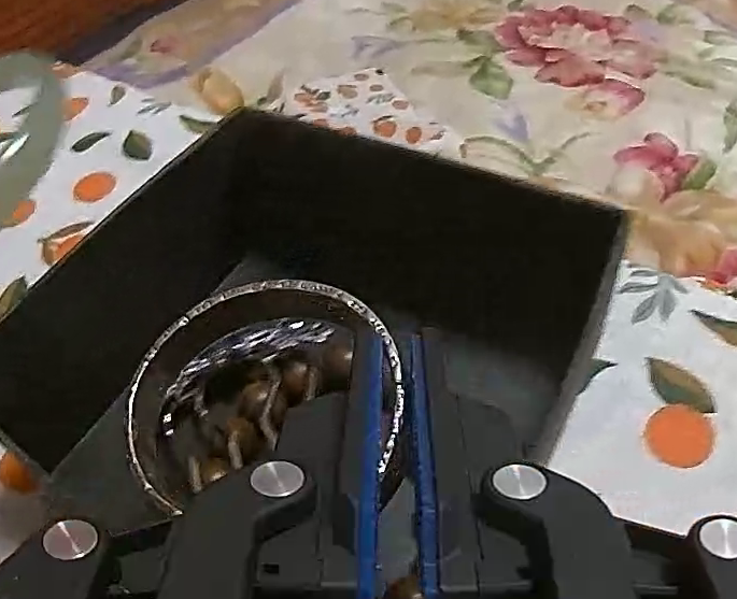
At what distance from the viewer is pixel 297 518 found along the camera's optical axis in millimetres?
81

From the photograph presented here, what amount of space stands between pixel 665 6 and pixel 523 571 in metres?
1.165

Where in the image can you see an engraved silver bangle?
(152, 419)

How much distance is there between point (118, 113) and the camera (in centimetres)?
31.5

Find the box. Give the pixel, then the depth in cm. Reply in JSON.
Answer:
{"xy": [399, 215], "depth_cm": 19.5}

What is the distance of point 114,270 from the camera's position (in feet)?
0.599

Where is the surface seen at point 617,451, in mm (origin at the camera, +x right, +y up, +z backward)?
(70, -45, -177)

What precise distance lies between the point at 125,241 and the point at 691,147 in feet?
2.358

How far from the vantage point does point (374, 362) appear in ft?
0.363

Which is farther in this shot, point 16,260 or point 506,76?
point 506,76

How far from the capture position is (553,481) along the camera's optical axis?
0.083 m

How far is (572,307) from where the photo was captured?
0.589ft

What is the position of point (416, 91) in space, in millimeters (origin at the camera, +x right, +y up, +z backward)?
(62, 268, -830)

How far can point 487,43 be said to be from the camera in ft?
3.033

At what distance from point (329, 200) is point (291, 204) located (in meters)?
0.016

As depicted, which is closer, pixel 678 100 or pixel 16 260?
pixel 16 260

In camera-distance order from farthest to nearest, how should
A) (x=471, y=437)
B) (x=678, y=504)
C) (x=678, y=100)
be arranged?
(x=678, y=100)
(x=678, y=504)
(x=471, y=437)

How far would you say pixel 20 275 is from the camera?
24.6 cm

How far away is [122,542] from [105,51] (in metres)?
0.929
